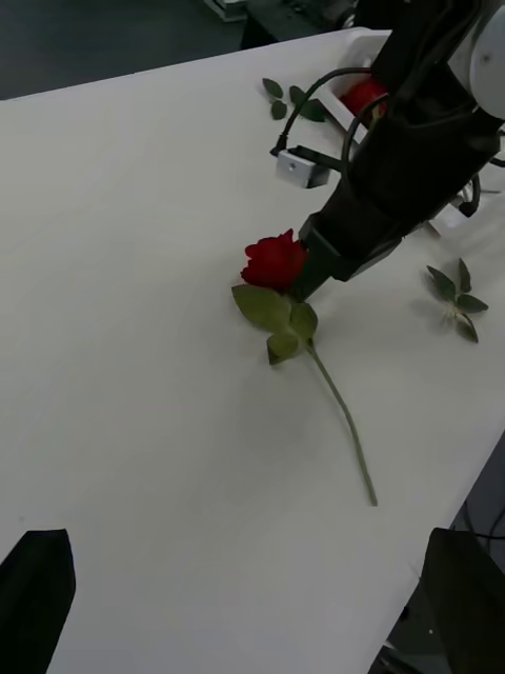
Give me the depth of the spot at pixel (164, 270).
471mm

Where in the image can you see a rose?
(276, 260)

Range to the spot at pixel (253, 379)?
438mm

